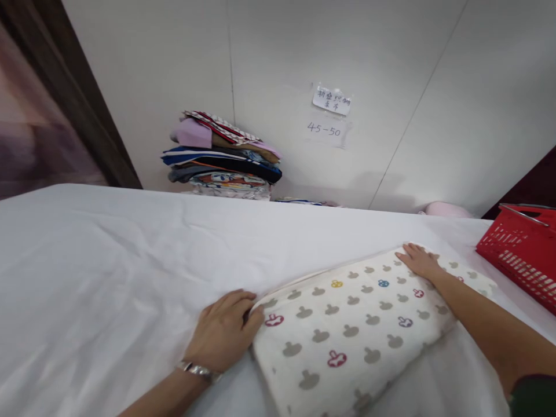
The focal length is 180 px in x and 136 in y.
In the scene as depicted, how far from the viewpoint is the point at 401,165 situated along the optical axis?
1149mm

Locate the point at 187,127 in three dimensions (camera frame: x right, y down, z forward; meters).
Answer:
(-0.328, -0.420, 0.853)

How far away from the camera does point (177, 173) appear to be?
91.7 cm

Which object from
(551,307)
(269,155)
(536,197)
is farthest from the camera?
(536,197)

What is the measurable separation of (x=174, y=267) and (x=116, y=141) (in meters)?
1.420

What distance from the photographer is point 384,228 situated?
1.904 ft

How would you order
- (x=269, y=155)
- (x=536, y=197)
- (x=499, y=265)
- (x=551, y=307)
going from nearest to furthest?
(x=551, y=307) < (x=499, y=265) < (x=269, y=155) < (x=536, y=197)

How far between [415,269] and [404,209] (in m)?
1.259

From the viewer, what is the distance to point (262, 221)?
61.0cm

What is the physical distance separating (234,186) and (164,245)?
490 millimetres

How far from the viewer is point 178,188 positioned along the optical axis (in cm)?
98.4

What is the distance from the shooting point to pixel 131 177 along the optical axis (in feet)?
5.405

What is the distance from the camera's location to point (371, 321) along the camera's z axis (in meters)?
0.291

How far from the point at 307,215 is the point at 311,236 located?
5.31 inches

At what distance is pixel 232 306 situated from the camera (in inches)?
12.74

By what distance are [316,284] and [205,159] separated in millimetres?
781

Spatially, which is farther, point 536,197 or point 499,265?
point 536,197

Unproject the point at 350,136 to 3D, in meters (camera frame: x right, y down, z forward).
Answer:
(0.448, -0.599, 1.046)

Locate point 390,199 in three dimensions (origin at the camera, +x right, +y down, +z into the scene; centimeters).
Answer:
(89.8, -9.9, 126.6)

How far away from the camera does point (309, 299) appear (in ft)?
1.121

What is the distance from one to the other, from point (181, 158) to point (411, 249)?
39.22 inches

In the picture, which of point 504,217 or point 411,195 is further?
point 411,195

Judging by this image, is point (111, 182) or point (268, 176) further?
point (111, 182)
